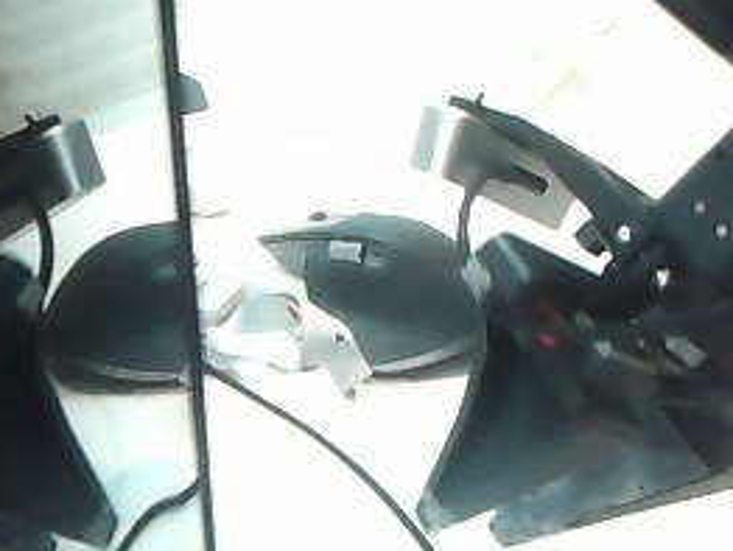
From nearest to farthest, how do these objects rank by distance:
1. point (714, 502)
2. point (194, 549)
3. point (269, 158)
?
point (194, 549) → point (714, 502) → point (269, 158)

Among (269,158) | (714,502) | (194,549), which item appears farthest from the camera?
(269,158)

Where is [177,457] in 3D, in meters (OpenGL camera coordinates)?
(-0.071, -0.068, -0.476)

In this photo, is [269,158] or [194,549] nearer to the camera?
[194,549]

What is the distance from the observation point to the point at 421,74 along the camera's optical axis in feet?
2.54

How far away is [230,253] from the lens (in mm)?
599

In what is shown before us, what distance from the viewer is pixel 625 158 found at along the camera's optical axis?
2.398 feet

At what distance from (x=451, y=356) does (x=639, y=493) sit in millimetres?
158

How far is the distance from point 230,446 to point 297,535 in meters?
0.05

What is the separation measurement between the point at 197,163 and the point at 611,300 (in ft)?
1.13

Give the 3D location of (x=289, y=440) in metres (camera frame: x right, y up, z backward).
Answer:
(-0.030, -0.064, -0.495)

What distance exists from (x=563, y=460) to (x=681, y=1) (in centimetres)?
13.3

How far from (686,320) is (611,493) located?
7.2 centimetres

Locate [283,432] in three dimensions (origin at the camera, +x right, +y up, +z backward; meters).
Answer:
(-0.032, -0.061, -0.499)

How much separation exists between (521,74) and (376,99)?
8.7cm

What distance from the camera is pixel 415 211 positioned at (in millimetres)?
655

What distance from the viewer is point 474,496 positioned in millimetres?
383

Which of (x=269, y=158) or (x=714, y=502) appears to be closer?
(x=714, y=502)

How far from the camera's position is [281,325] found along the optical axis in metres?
0.51

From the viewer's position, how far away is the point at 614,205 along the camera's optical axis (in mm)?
374

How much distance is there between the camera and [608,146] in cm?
73.9

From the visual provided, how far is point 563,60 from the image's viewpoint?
0.78 m
